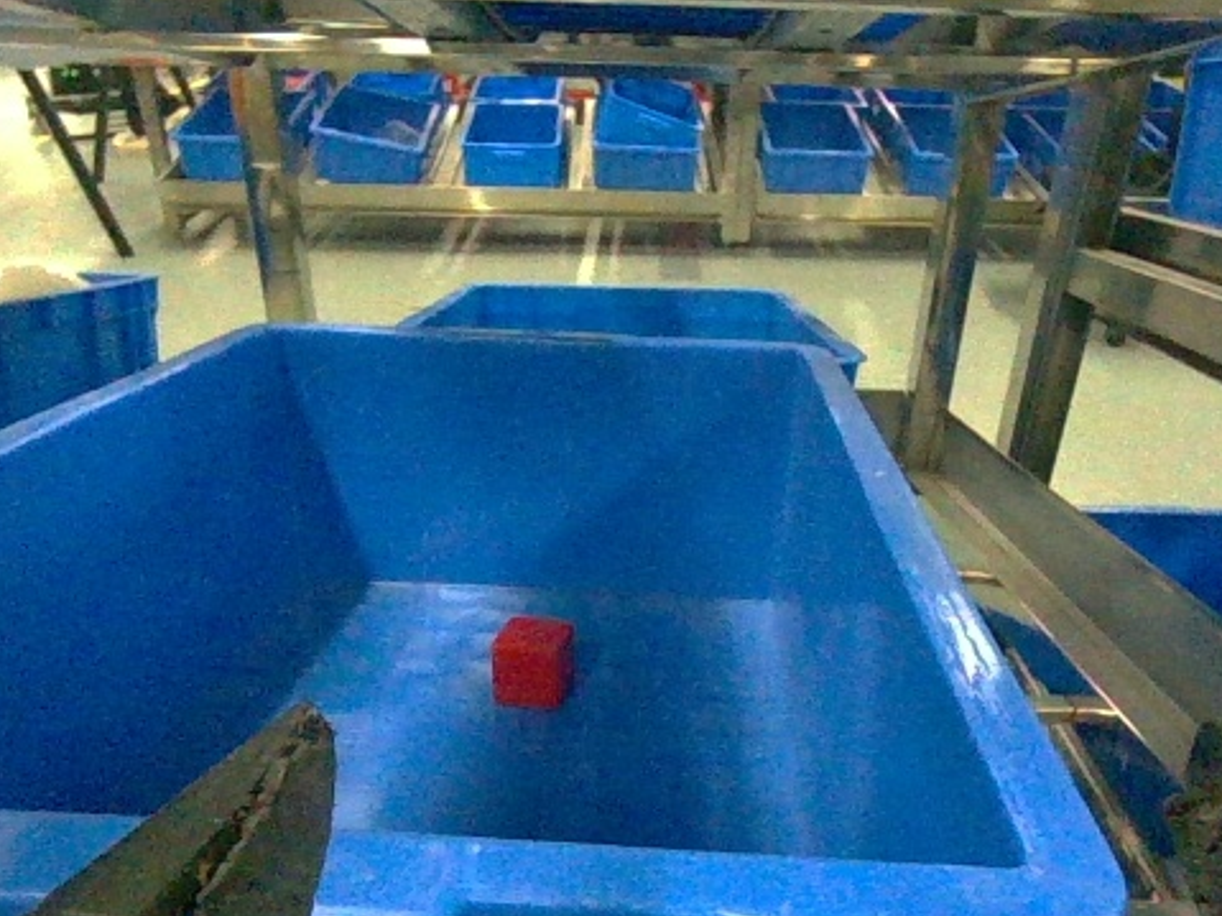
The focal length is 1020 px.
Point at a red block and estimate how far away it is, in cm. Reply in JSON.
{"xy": [534, 644], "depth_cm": 52.9}
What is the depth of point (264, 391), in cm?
60.3
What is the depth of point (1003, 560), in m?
0.842
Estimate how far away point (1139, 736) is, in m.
0.593
